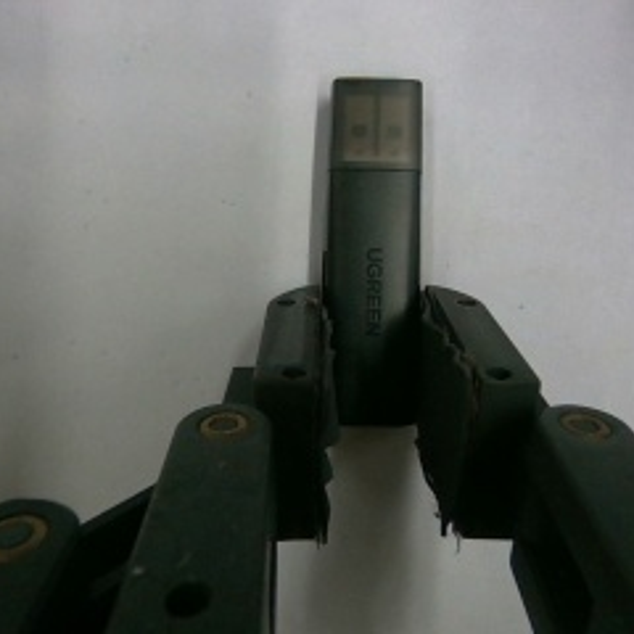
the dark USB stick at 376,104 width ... 1.4 centimetres.
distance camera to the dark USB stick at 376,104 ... 8.9 centimetres.
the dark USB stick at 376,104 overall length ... 5.4 centimetres.
